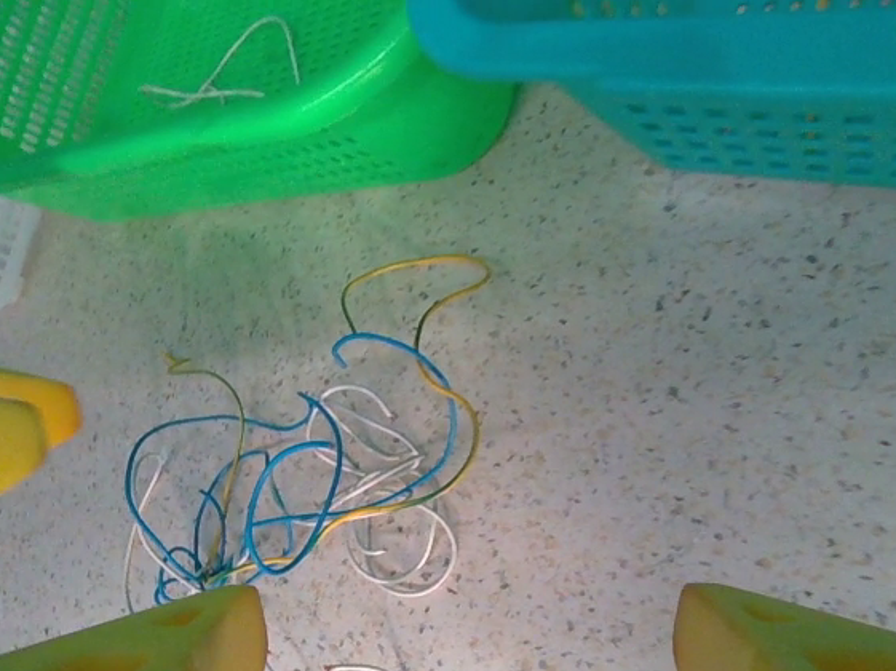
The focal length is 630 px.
Q1. Mirror this picture across its vertical midline: is the teal basket at (842, 90) now left or right of centre?
A1. Left

Q2. Which vertical edge of the frame is the closest one to the teal basket at (842, 90), left or right?
A2. Right

